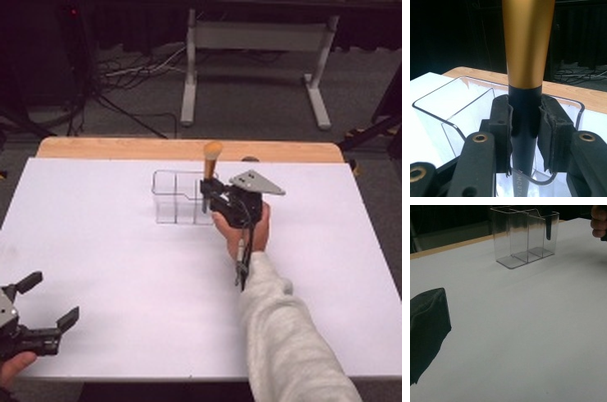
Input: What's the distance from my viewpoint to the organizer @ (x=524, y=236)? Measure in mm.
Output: 332 mm
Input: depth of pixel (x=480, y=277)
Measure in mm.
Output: 332 mm
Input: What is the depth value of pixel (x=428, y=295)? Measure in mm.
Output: 81 mm
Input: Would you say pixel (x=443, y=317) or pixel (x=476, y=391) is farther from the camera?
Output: Pixel (x=476, y=391)
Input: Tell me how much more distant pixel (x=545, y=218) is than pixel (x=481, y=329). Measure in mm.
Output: 116 mm
